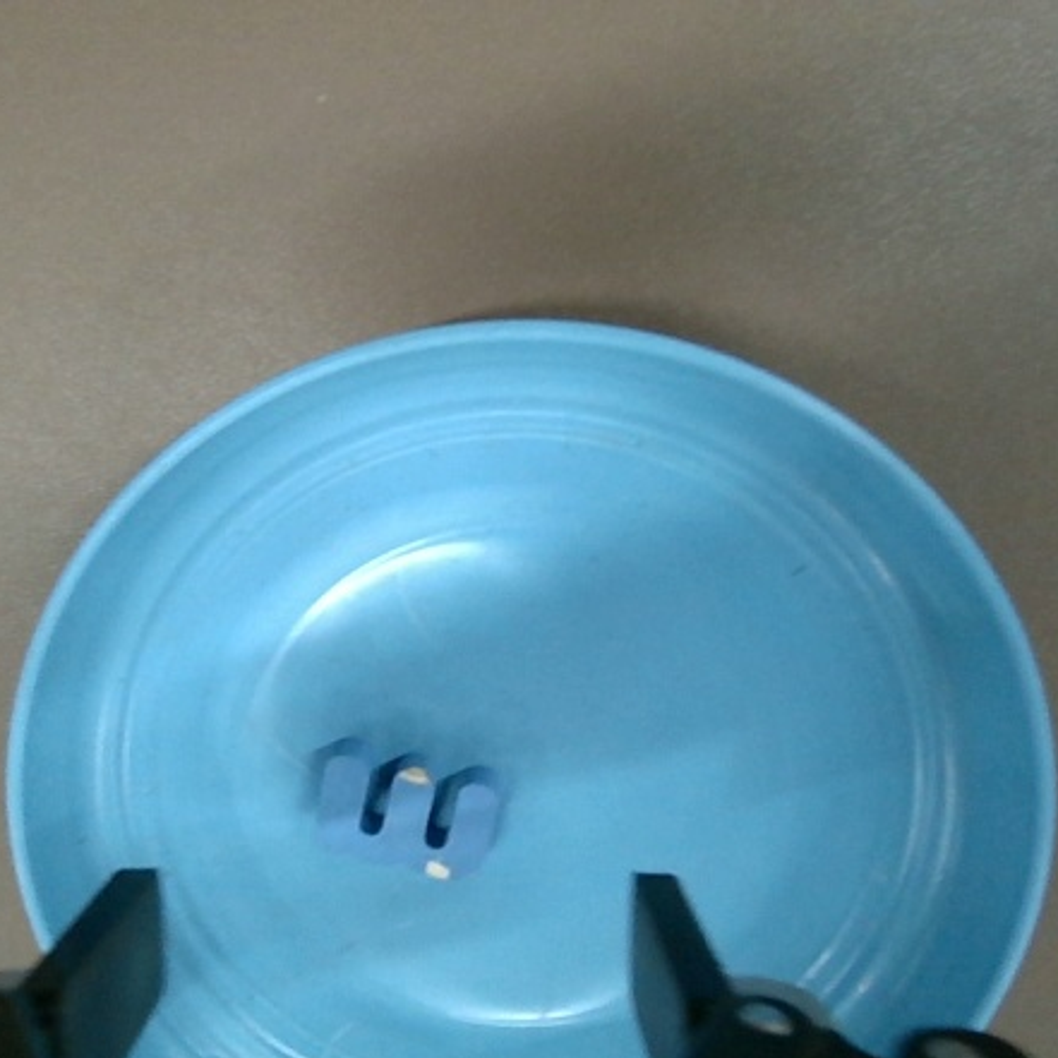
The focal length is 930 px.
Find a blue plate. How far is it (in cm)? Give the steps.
Pixel: (684, 598)
Opposite edges: (21, 885), (1001, 586)
Size in pixels = √((1001 - 21)² + (885 - 586)²) = 1025 px
True size ≈ 19.1 cm
Distance = focal length · true size / size in pixels = 930 · 19.1 / 1025 = 17.3 cm
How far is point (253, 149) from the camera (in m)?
0.172
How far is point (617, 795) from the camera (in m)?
0.198
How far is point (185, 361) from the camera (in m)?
0.183
